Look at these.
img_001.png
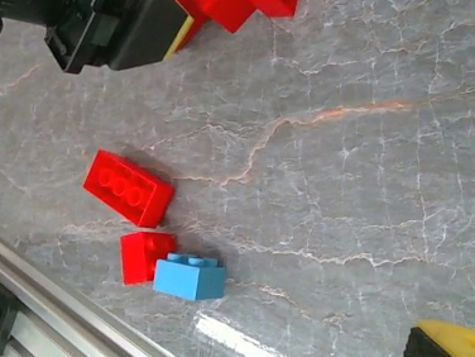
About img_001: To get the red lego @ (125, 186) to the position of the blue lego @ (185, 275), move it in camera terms 4cm to the right, 5cm down and 5cm back.
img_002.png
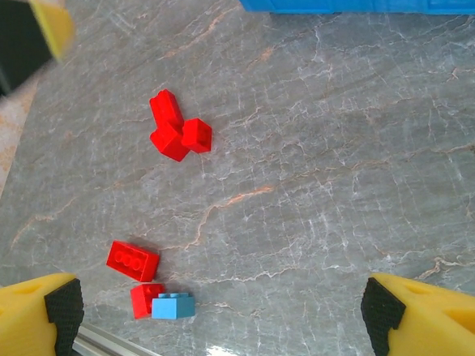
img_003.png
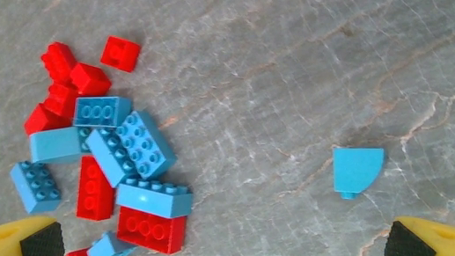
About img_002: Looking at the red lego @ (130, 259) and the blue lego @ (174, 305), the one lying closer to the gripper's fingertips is the blue lego.
